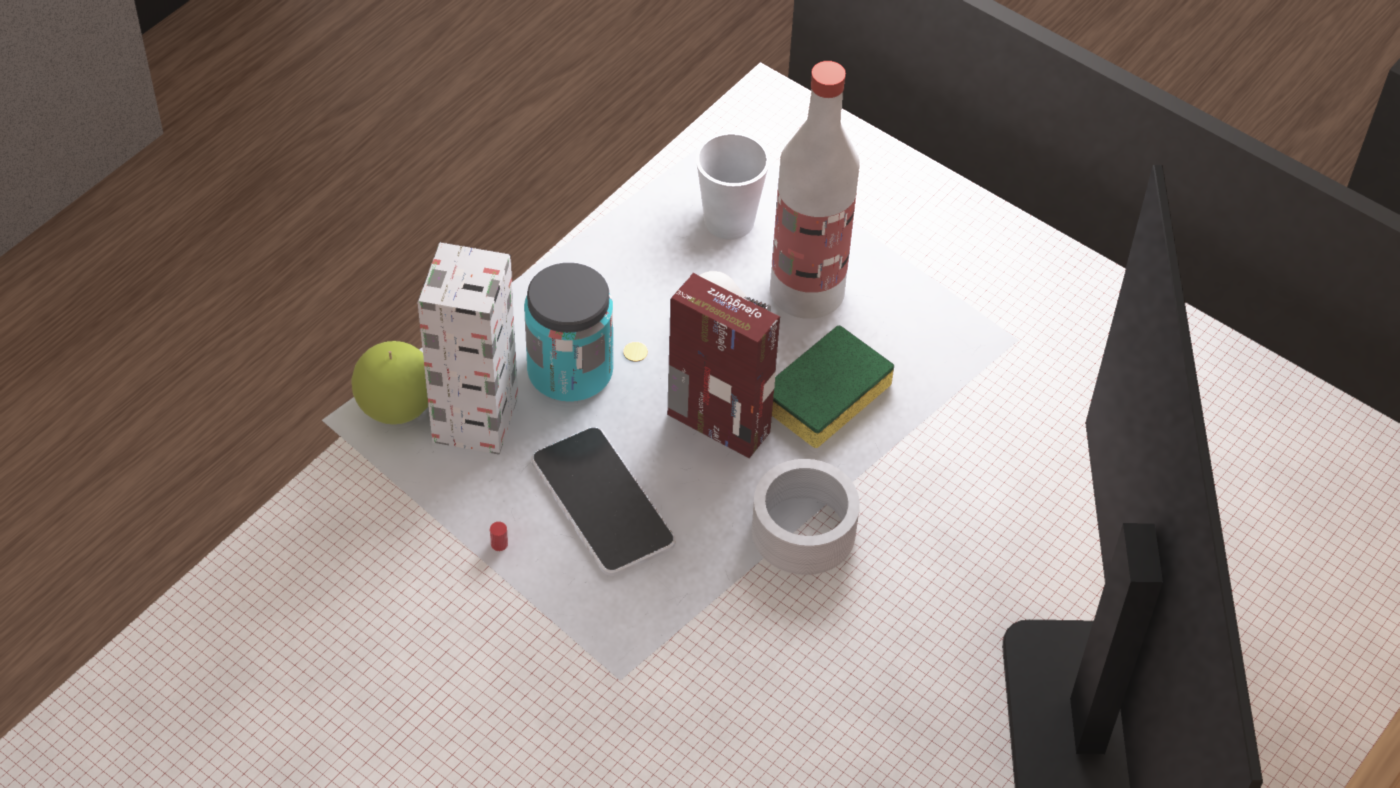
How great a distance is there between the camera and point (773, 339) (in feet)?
6.854

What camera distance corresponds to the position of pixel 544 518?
84.44 inches

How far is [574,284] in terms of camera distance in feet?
7.102

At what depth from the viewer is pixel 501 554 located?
6.951 ft

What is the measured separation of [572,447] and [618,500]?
2.96 inches

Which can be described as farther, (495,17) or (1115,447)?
(495,17)

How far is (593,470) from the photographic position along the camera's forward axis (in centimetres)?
217.0

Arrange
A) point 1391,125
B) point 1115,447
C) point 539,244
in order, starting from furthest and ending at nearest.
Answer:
1. point 539,244
2. point 1391,125
3. point 1115,447

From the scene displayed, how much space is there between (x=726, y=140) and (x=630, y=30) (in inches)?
61.76

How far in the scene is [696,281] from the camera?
2098 millimetres

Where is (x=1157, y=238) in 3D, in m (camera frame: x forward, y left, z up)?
(1.836, -0.363, 0.123)

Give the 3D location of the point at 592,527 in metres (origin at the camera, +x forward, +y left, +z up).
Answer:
(2.130, 0.099, -0.123)

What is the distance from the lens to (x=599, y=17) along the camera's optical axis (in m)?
3.873

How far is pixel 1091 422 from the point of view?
6.883ft

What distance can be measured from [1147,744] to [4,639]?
180.4cm

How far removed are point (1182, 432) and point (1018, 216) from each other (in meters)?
0.694

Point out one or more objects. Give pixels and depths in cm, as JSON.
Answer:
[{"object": "bottle", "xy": [815, 205], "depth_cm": 217.1}, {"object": "cap", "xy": [498, 536], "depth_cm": 210.2}]

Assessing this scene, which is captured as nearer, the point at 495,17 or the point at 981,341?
the point at 981,341
